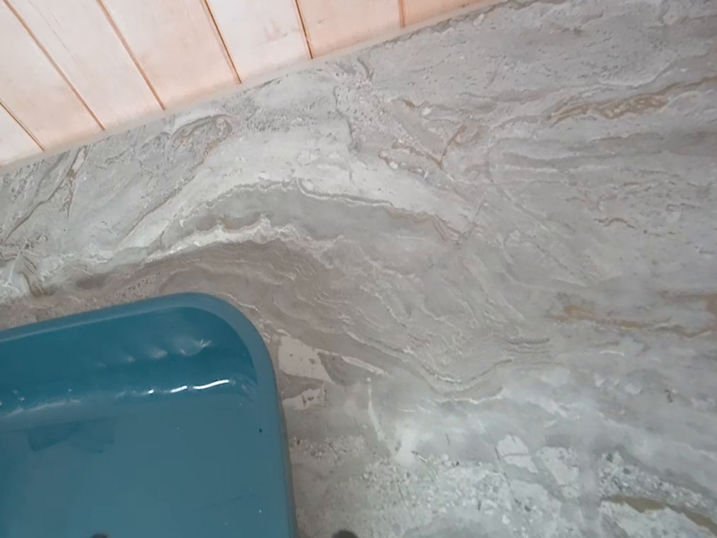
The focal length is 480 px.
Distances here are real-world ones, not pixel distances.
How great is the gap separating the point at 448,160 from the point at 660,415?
0.158 m

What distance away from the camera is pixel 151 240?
33.8 cm

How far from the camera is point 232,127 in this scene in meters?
0.371

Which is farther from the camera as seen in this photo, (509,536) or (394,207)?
(394,207)

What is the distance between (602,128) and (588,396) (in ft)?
0.463

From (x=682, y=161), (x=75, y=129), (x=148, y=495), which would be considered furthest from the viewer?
(x=75, y=129)

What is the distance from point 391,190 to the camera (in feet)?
1.038

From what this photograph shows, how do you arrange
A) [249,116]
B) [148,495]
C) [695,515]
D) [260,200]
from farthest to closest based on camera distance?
[249,116], [260,200], [148,495], [695,515]

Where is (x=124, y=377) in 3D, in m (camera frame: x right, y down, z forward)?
(-0.148, 0.065, 0.276)

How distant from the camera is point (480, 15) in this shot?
36.5cm

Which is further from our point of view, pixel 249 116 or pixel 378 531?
pixel 249 116

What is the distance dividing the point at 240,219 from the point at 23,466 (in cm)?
21.7

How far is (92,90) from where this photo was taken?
0.387 m

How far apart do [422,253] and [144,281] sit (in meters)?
0.191

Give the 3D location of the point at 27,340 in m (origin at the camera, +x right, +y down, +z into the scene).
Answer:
(-0.194, 0.039, 0.242)

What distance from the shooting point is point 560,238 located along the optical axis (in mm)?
286

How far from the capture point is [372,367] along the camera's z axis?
0.269 meters

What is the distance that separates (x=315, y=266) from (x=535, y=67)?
0.175 metres

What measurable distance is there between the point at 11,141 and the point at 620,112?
1.615ft

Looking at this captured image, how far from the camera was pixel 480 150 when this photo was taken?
0.317m

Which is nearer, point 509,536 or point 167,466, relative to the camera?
point 509,536

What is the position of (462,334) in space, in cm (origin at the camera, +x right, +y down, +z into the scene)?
(5.0, 3.2, 27.0)

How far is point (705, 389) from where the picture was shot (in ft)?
0.810
